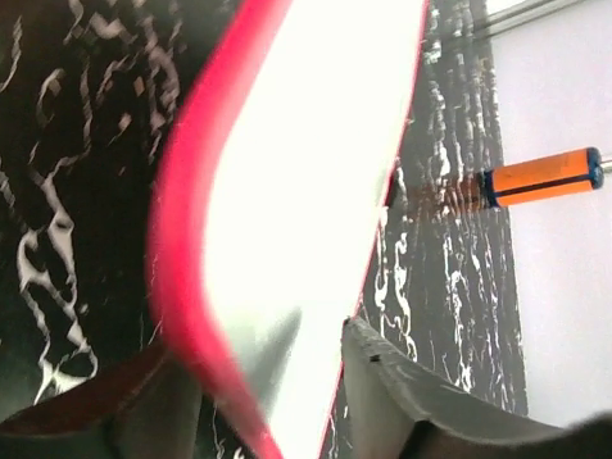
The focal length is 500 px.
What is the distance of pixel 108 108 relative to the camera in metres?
0.24

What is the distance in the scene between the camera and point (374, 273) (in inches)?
16.99

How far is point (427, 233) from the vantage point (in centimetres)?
53.7

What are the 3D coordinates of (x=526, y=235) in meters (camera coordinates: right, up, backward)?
(0.354, -0.010, -0.824)

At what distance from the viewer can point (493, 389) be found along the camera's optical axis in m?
0.64

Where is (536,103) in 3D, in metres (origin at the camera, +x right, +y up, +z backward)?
(0.389, 0.212, -0.879)

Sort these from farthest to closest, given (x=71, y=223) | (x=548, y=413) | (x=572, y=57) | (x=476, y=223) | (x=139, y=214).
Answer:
(x=572, y=57) → (x=548, y=413) → (x=476, y=223) → (x=139, y=214) → (x=71, y=223)

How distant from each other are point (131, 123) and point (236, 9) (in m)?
0.13

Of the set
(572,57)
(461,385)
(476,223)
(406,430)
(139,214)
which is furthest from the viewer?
(572,57)

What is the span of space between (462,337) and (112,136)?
1.526 feet

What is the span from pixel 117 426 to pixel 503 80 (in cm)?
97.2

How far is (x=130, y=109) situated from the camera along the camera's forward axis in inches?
10.00

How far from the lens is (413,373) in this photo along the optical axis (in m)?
0.10

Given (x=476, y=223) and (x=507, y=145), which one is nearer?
(x=476, y=223)

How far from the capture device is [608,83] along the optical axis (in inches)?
32.31

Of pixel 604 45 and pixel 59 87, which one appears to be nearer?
pixel 59 87

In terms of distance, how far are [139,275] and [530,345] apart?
0.71 metres

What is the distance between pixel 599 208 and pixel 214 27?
71.1 cm

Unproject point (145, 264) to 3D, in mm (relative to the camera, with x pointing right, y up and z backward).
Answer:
(-80, -18, -245)

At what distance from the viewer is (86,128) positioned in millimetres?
231

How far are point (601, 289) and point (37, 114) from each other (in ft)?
2.68

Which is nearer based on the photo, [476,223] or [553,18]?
[476,223]

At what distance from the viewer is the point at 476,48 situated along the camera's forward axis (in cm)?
79.7
